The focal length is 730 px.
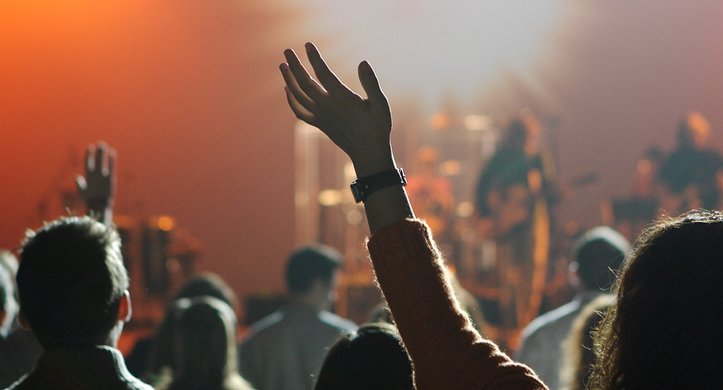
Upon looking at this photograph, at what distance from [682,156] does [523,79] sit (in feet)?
11.1

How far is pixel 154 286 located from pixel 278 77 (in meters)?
3.43

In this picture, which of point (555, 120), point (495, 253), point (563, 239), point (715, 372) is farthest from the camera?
point (555, 120)

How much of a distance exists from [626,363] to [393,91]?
9.87 m

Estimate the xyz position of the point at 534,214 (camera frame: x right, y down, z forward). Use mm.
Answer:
(1701, 196, 7172)

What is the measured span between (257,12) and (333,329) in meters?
7.33

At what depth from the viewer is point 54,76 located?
9375 millimetres

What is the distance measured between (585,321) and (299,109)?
4.77ft

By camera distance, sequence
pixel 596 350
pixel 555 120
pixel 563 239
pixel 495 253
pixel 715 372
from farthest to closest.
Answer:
pixel 555 120 → pixel 563 239 → pixel 495 253 → pixel 596 350 → pixel 715 372

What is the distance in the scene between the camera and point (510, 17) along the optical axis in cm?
1065

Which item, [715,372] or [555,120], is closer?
[715,372]

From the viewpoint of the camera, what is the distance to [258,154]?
33.7 feet

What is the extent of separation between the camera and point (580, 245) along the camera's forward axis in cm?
326

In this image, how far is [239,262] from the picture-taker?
10094 millimetres

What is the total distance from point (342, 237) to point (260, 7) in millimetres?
3385

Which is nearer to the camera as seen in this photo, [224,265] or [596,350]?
[596,350]

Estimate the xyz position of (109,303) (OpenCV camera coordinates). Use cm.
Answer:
(-51, 22, 148)

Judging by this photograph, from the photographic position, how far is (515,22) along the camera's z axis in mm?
10664

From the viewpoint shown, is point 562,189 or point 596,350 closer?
point 596,350

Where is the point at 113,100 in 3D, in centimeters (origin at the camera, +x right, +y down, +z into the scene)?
(-329, -125, 968)

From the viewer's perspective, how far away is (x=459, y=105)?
11.0 meters

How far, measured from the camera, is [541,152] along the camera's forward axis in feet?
23.9

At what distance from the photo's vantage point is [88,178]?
2135 mm
